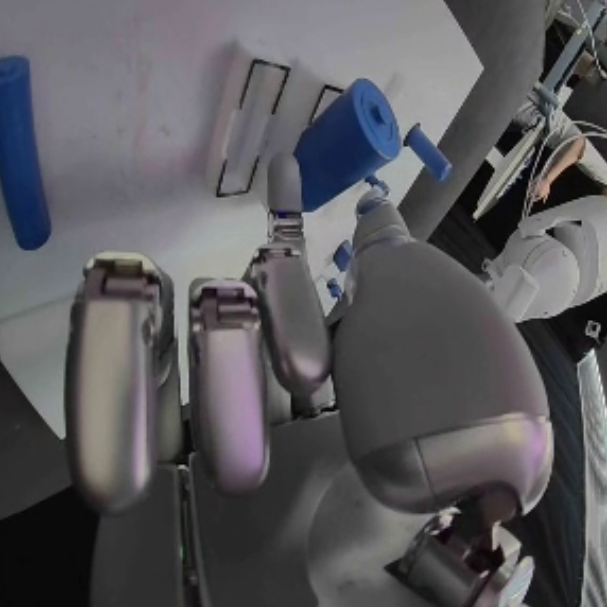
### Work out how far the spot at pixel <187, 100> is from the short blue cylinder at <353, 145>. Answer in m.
About 0.068 metres

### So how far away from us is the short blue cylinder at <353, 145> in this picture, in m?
About 0.103 metres

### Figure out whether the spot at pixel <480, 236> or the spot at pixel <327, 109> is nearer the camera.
The spot at pixel <327, 109>

